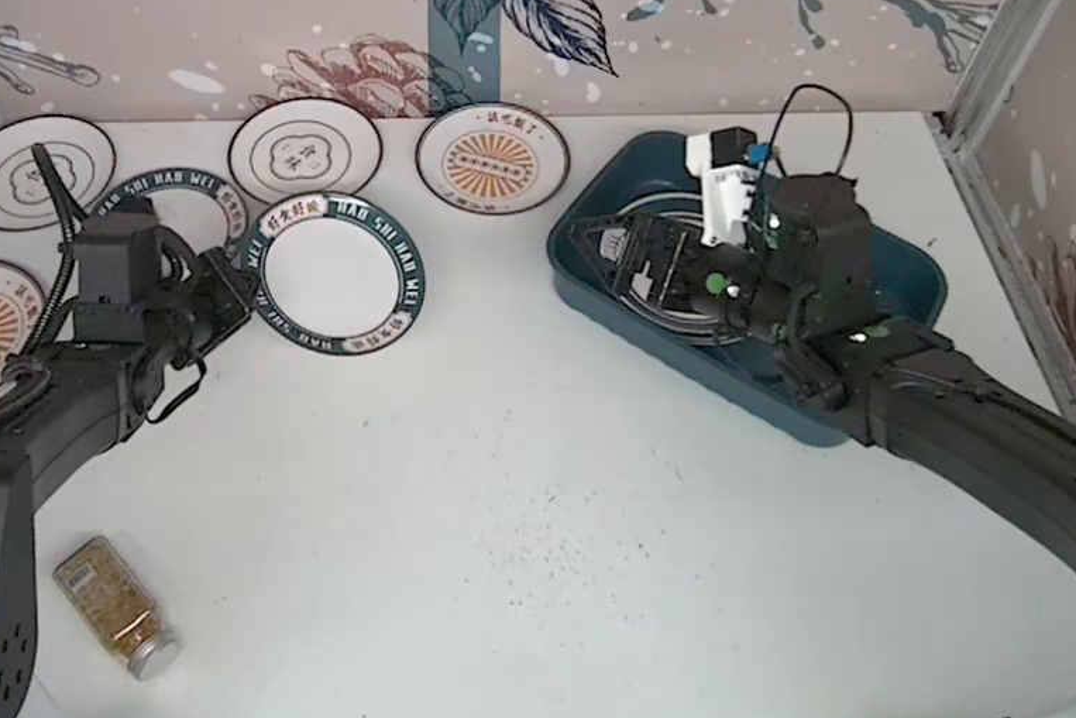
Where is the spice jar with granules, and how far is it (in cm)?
(103, 583), 83.3 cm
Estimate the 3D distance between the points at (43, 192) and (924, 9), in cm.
101.8
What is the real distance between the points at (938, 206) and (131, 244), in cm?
89.6
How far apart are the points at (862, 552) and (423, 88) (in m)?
0.678
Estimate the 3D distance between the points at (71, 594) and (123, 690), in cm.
8.7
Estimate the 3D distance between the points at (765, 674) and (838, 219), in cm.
42.4
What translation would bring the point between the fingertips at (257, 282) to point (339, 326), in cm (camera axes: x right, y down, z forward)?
7.5, 4.2, 1.2
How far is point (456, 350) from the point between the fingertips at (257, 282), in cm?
21.3
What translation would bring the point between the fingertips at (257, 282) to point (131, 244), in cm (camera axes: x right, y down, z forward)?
-5.6, -4.1, -21.1
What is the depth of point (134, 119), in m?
1.257
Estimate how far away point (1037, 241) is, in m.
1.127
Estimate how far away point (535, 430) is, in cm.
97.0
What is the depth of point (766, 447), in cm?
96.3
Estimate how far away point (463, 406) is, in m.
0.989
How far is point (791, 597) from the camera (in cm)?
87.9
